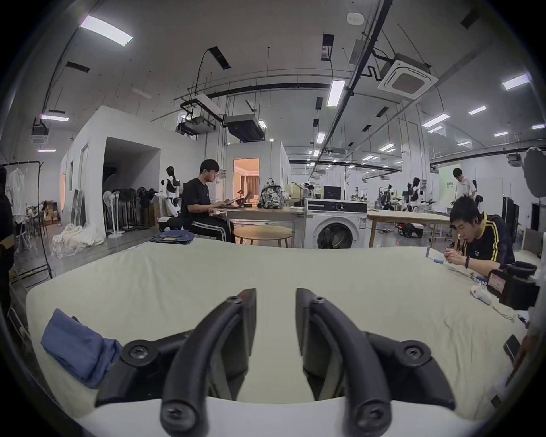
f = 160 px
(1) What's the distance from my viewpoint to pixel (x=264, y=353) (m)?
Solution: 0.26m
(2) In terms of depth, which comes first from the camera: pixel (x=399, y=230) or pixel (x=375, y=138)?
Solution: Pixel (x=399, y=230)
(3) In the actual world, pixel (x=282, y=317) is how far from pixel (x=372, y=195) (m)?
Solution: 8.52m
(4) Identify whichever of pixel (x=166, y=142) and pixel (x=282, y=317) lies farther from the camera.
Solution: Pixel (x=166, y=142)
